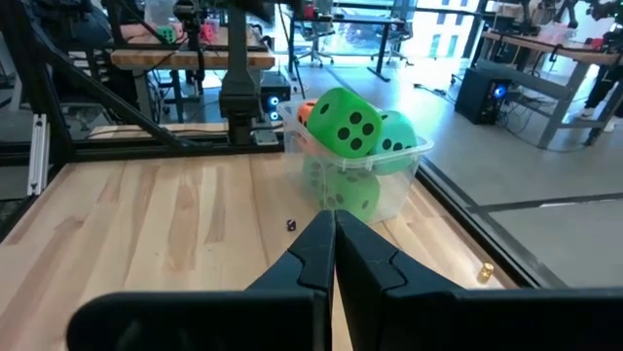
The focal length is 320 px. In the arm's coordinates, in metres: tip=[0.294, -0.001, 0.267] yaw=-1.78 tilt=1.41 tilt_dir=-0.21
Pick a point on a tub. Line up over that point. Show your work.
Tub: at (399, 185)
Spot straight below the gripper: below the picture
Offset right in the picture ≈ 0.142 m
Offset up in the picture ≈ 0.358 m
Picture right, in the arm's axes = (cos(yaw), sin(yaw)) = (cos(-1.78), sin(-1.78)) = (-0.208, -0.978)
Picture up, in the arm's axes = (-sin(yaw), cos(yaw)) = (0.978, -0.208)
Move = offset right × picture right + offset up × picture up = 0.142 × (-0.208, -0.978) + 0.358 × (0.978, -0.208) = (0.321, -0.213) m
Target = tip + move = (0.294, -0.001) + (0.321, -0.213) = (0.615, -0.214) m
Distance to move = √(0.321² + (-0.213)²) = 0.385 m
Lined up before moving (within 0.02 m)? 0.385 ≥ 0.02, so no
